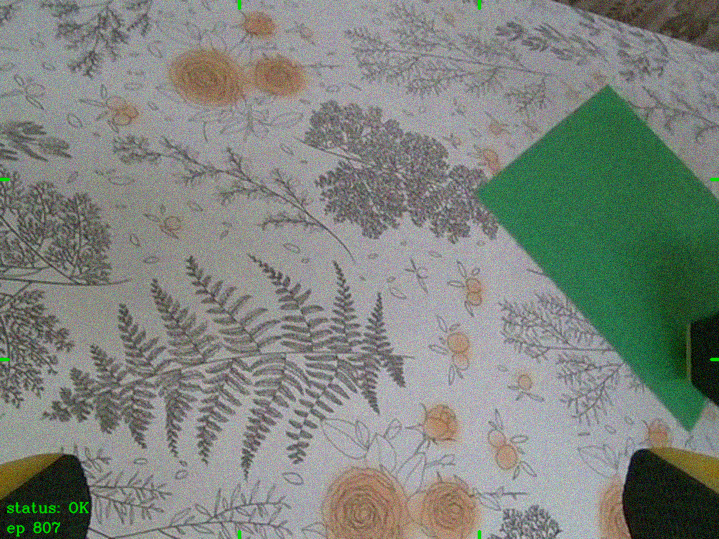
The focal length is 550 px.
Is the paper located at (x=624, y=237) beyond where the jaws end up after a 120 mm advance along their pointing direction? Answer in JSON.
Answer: {"result": true}
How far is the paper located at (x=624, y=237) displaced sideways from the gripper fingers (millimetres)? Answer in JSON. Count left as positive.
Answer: {"left_mm": -184}
